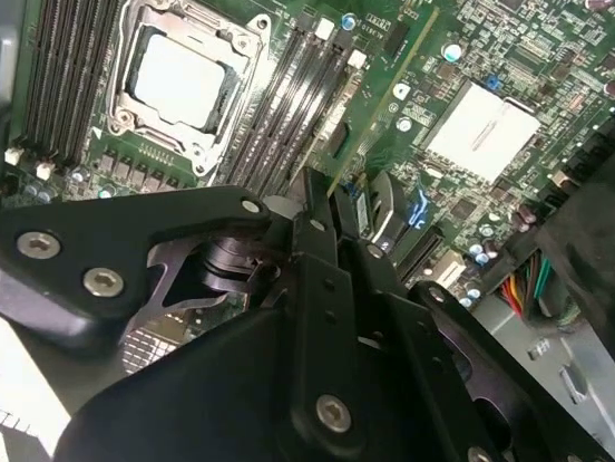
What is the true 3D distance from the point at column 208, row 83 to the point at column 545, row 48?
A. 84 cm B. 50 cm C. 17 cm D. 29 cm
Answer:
C. 17 cm
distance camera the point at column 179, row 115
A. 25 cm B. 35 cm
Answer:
A. 25 cm
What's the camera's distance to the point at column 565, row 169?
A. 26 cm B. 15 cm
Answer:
A. 26 cm
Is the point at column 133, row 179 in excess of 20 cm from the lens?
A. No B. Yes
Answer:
B. Yes
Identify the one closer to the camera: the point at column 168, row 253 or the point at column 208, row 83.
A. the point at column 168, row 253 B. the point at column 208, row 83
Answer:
A. the point at column 168, row 253
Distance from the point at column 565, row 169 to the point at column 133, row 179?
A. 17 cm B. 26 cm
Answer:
B. 26 cm
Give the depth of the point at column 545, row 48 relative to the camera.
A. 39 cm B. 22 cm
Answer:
B. 22 cm
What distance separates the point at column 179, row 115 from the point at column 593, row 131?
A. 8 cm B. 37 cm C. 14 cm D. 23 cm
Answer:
D. 23 cm
